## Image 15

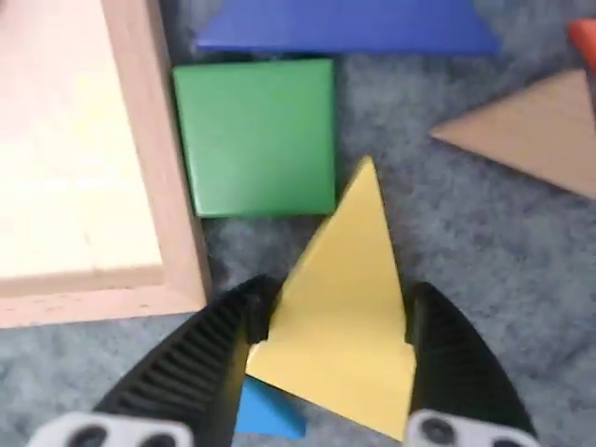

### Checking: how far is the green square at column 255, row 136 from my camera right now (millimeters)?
Estimated at 98 millimeters.

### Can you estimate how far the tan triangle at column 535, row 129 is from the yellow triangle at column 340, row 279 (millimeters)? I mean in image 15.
57 millimeters

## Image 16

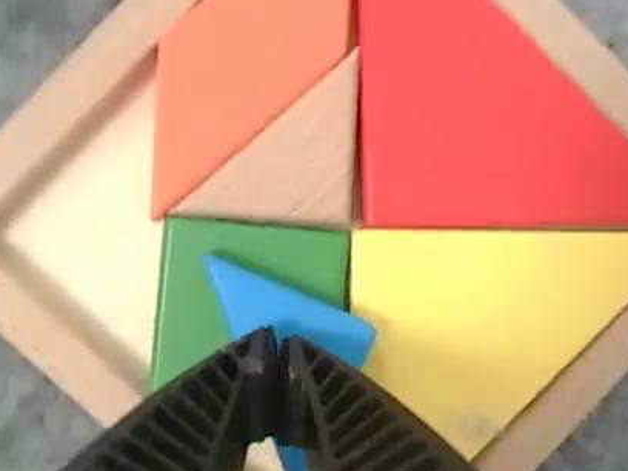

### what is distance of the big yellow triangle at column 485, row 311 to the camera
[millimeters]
That's 138 millimeters.

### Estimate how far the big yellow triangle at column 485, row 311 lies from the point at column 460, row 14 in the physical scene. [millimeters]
The distance is about 58 millimeters.

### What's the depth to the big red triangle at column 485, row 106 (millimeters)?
136 millimeters.

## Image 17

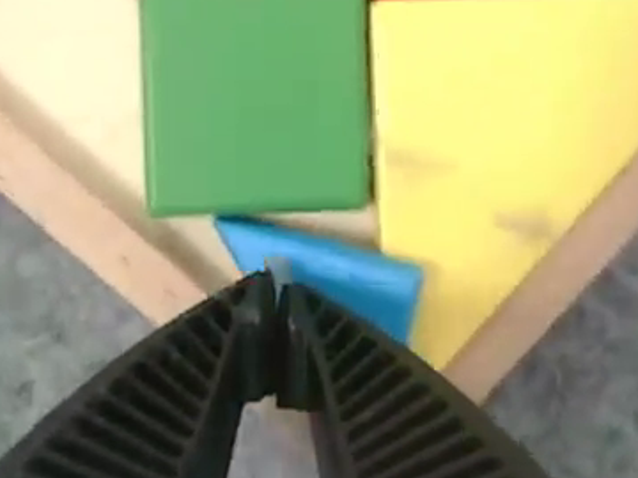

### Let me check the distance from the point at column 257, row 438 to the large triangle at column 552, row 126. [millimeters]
73 millimeters or so.

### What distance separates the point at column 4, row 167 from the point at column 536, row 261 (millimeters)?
87 millimeters or so.

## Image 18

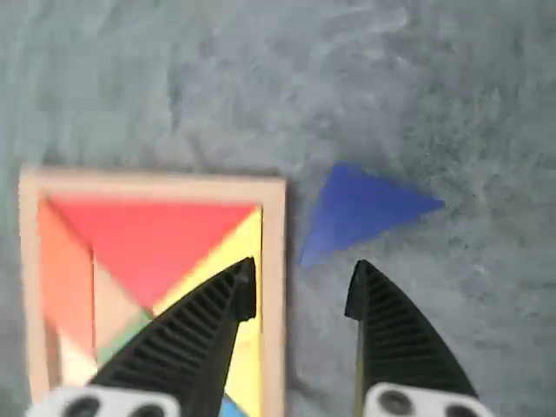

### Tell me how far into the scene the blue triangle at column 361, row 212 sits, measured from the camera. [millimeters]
Looks like 165 millimeters.

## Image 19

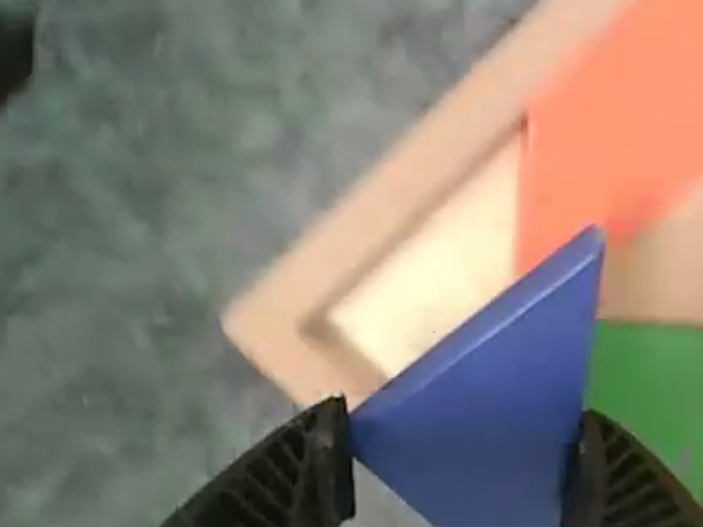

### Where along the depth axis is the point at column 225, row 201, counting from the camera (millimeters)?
Maybe 142 millimeters.

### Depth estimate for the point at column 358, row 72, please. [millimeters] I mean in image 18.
I'd estimate 168 millimeters.

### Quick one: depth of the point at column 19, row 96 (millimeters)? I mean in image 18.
It's roughly 192 millimeters from the lens.

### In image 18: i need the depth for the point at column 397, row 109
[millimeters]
I'd say 167 millimeters.

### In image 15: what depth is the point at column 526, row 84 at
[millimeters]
Looks like 98 millimeters.

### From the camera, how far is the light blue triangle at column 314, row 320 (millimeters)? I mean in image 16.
It's 129 millimeters away.

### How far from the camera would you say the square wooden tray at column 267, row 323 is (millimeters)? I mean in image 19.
About 137 millimeters from the camera.

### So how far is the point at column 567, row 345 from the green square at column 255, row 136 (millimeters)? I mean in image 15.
The distance is about 106 millimeters.

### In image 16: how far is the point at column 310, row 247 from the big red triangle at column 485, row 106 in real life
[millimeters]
Approximately 43 millimeters.

